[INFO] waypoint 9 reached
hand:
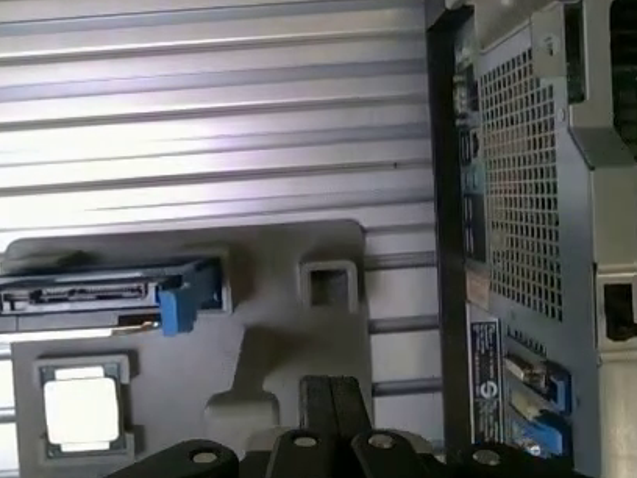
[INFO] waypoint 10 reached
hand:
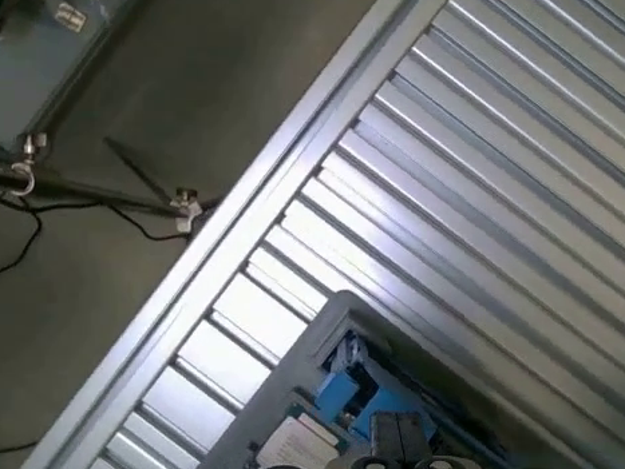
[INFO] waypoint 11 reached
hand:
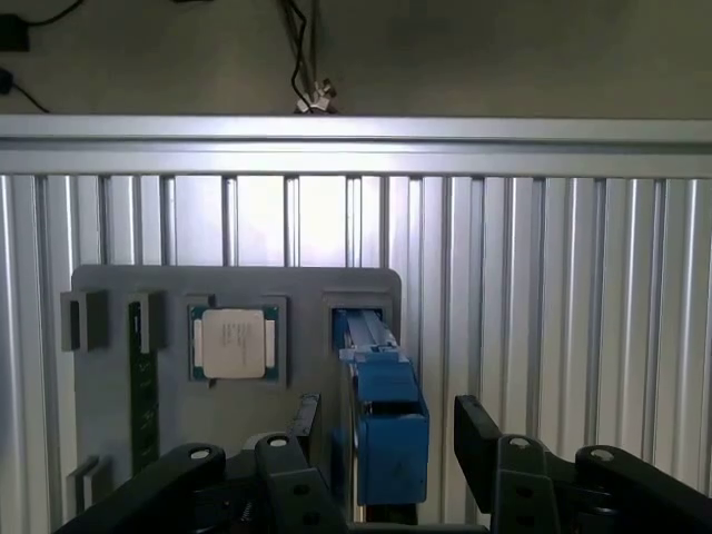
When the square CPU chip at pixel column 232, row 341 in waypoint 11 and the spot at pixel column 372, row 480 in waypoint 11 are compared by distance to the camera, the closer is the spot at pixel column 372, row 480 in waypoint 11.
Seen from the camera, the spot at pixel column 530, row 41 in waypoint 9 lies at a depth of 25.0 centimeters.
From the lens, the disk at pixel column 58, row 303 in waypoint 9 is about 21.7 centimeters away.
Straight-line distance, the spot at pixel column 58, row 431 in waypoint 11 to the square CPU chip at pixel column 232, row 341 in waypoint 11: 13.8 centimeters.
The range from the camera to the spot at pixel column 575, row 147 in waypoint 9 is 22.1 centimeters.
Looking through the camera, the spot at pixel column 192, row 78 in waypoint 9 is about 36.4 centimeters away.
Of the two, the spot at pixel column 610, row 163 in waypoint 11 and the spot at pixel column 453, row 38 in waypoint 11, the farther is the spot at pixel column 453, row 38 in waypoint 11.
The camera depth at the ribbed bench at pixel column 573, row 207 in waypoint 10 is 33.5 centimeters.
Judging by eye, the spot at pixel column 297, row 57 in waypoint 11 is 107.9 centimeters from the camera.
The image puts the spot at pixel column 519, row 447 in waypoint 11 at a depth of 10.1 centimeters.
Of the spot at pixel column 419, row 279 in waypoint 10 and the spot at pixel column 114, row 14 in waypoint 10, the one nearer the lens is the spot at pixel column 419, row 279 in waypoint 10.
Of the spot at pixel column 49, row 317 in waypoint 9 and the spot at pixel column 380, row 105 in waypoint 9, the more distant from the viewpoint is the spot at pixel column 380, row 105 in waypoint 9.
